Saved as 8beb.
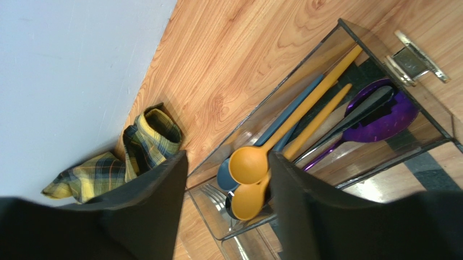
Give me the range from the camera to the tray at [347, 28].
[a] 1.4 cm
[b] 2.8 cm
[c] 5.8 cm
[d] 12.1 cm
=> d
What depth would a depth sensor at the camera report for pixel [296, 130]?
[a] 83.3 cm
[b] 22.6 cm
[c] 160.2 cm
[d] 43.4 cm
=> b
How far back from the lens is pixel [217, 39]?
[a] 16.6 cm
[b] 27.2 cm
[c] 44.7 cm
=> b
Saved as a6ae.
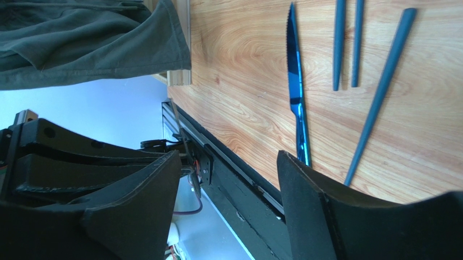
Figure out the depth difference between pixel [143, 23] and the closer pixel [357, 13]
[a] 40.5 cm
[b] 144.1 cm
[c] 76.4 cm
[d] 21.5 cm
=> d
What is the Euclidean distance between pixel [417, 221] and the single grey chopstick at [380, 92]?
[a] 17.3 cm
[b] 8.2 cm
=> a
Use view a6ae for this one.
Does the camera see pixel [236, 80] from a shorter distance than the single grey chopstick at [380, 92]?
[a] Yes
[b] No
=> b
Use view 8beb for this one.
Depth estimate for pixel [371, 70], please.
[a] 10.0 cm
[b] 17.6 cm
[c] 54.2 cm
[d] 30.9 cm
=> b
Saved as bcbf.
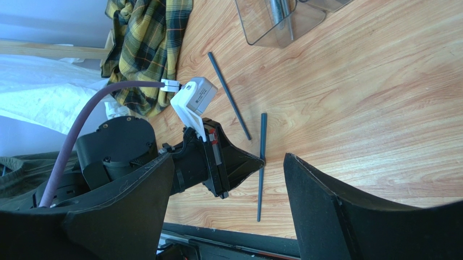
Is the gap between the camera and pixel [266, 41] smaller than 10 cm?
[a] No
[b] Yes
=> a
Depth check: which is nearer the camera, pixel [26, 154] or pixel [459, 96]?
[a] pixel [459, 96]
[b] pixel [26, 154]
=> a
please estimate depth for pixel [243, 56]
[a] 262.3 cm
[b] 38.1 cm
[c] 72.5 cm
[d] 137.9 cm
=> b
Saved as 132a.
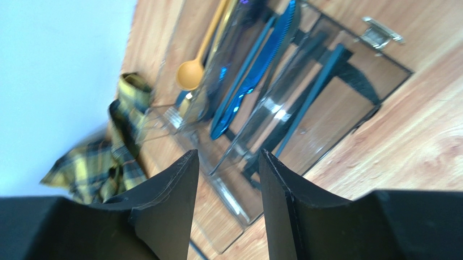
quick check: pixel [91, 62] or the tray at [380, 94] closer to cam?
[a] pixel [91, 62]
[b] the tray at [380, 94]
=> b
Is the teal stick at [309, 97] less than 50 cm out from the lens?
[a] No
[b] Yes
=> b
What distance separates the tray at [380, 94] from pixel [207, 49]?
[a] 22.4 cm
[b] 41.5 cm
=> a
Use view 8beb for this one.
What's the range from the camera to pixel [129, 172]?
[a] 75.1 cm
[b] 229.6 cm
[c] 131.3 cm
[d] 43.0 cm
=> d
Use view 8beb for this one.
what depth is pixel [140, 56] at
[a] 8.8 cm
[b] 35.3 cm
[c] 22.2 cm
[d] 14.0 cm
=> b
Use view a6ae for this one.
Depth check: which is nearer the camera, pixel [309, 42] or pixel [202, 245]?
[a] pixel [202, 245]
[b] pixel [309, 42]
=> b
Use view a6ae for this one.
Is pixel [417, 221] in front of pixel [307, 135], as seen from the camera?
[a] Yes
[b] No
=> a
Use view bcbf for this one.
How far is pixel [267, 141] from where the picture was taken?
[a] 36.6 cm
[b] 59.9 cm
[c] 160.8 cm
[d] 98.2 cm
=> a
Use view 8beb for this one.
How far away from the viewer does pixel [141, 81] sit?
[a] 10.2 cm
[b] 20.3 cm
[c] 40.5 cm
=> c
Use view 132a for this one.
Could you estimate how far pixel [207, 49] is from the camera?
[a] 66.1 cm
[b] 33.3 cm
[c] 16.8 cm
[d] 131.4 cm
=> b
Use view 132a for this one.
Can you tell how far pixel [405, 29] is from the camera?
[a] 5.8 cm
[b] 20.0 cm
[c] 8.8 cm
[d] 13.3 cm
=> b
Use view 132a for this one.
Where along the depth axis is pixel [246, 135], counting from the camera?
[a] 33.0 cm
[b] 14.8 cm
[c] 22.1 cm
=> a
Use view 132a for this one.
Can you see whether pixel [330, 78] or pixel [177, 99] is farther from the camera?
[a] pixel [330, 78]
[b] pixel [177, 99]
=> b
